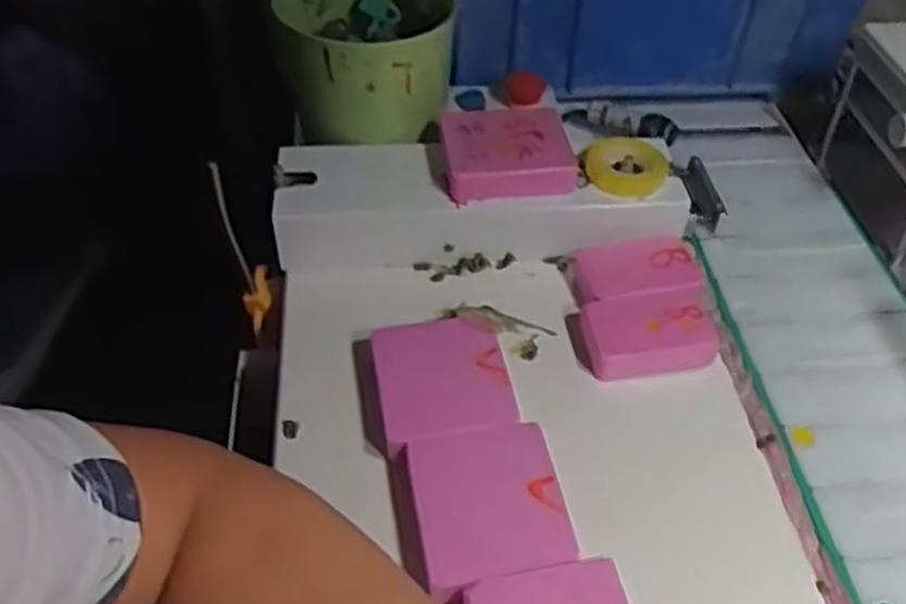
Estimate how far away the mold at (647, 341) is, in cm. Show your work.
Opposite edges: (582, 349), (716, 332)
True size ≈ 7.8 cm
Size in pixels = sqrt((716 - 582)^2 + (349 - 332)^2) = 135 px
Focal length ≈ 850 px
Depth = focal length * true size / size in pixels = 850 * 7.8 / 135 = 49.1 cm
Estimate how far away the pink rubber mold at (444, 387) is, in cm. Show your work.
Opposite edges: (377, 399), (505, 363)
True size ≈ 7.1 cm
Size in pixels = sqrt((505 - 377)^2 + (399 - 363)^2) = 133 px
Depth = focal length * true size / size in pixels = 850 * 7.1 / 133 = 45.4 cm
